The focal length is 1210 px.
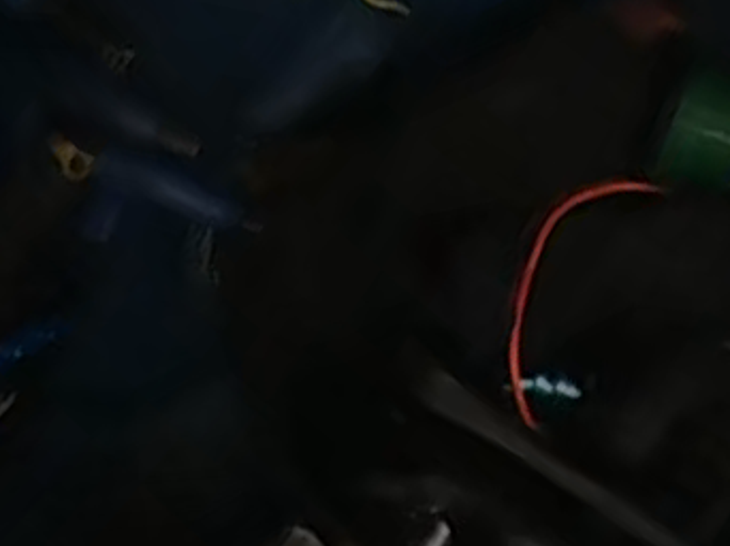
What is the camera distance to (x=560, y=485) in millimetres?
641

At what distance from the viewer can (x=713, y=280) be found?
2.545 ft

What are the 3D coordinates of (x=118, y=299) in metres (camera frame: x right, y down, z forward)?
(-0.132, 0.014, 0.661)

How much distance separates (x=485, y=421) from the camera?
0.649 m

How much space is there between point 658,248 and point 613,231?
0.113ft

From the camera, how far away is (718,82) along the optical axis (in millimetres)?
790

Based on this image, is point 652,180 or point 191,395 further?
point 652,180

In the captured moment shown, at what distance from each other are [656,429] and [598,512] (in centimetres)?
5.5

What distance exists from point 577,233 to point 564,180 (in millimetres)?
52

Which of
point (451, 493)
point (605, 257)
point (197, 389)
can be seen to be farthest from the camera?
point (605, 257)

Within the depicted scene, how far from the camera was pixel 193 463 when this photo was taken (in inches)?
27.24

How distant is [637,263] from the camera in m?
0.765

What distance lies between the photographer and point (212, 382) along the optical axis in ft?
2.237

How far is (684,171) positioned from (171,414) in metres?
0.365

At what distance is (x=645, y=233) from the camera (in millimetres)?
777

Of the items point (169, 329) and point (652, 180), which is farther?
point (652, 180)

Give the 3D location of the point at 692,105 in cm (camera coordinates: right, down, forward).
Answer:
(21.6, -11.1, 78.7)

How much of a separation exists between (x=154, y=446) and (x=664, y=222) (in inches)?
13.83

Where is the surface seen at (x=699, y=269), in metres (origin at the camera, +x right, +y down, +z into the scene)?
(0.218, -0.002, 0.778)

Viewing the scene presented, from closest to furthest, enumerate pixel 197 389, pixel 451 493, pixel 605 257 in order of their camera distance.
pixel 451 493 < pixel 197 389 < pixel 605 257

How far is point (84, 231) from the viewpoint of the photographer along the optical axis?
0.529 metres

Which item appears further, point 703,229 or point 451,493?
point 703,229
